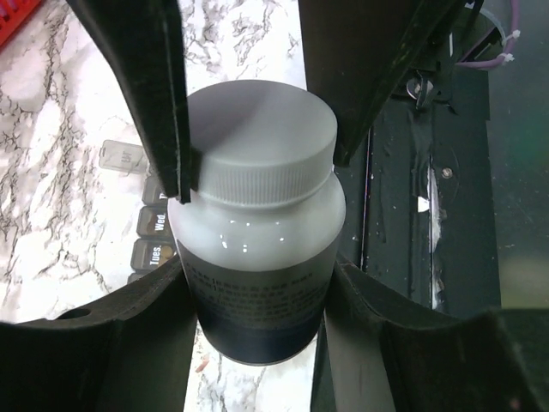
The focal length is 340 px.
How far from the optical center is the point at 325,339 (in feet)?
0.93

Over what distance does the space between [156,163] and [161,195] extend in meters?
0.24

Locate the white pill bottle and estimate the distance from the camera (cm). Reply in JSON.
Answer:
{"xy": [257, 257], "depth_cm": 8.4}

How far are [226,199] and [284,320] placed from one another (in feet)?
0.15

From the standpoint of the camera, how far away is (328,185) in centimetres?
9.3

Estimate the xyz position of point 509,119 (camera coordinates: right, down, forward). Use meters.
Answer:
(0.250, -0.097, 0.358)

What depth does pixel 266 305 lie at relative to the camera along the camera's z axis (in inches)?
3.74

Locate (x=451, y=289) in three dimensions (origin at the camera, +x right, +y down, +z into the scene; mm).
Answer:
(156, 71, 298)

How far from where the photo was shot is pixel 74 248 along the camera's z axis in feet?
0.97

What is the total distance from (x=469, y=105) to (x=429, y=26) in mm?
360

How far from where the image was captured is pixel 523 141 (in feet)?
1.15

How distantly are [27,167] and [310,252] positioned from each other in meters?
0.34

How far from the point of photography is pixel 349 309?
91 mm

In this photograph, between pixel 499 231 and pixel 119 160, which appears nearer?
pixel 119 160

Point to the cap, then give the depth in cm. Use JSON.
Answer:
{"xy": [257, 137], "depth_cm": 7.6}

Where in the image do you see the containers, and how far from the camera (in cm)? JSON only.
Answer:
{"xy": [147, 226], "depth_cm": 28.3}

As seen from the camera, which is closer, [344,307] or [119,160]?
[344,307]

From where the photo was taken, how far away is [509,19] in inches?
15.86

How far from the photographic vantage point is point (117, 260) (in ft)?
0.97

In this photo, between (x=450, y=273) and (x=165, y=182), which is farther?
(x=450, y=273)
